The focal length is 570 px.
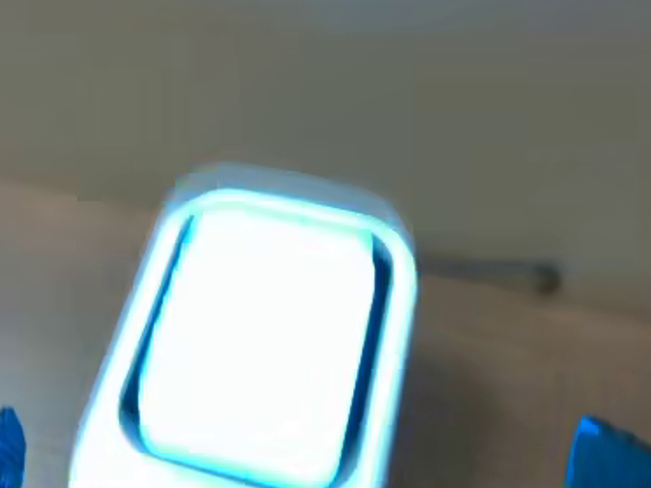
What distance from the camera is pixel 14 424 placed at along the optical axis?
3.50 inches

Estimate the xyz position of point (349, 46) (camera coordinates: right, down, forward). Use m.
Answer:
(0.009, -0.079, 0.226)

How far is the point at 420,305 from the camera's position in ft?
0.933

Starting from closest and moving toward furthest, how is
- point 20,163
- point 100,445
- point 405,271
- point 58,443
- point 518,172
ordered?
point 100,445 < point 405,271 < point 58,443 < point 518,172 < point 20,163

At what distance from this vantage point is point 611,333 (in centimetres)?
28.2

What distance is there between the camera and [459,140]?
24.8 centimetres

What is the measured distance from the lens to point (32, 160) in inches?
12.34

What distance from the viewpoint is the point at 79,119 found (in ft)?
0.933

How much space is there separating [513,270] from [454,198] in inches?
2.17

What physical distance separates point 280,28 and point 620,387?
217 millimetres

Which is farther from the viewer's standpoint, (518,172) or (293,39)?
(518,172)

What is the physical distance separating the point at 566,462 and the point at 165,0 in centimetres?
25.0

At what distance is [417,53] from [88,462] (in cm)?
18.4

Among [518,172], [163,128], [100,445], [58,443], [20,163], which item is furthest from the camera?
[20,163]

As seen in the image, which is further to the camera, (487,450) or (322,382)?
(487,450)

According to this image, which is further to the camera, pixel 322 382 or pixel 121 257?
pixel 121 257

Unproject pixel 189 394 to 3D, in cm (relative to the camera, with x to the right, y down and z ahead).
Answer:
(-4.1, 4.5, 16.8)

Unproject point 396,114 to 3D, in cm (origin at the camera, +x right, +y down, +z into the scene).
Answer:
(3.0, -5.6, 24.5)

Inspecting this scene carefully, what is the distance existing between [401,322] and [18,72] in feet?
0.742

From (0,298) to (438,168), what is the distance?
218 mm

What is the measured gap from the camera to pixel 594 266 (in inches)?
11.20

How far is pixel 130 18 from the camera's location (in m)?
0.237

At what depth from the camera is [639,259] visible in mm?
276
